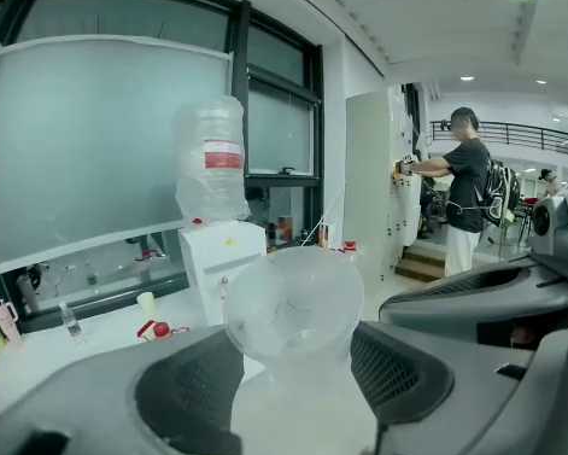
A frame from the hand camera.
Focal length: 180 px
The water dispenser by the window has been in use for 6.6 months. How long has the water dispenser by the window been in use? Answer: It has been in use for 6.6 months.
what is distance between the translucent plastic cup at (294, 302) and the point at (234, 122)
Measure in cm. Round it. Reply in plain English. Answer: Just about 71 cm.
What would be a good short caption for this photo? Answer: Gripper holding a clear container near a water dispenser
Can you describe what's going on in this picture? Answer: A robot's gripper holds a translucent, bowl-like plastic container in a bright indoor space, with a white water dispenser and a plastic-wrapped bottle by the window. To the right, a person in a black T-shirt, cap and light trousers wears a backpack and reaches toward a pale cabinet or panel. A white surface on the left holds a few small items, and a railed upper level is visible in the background.
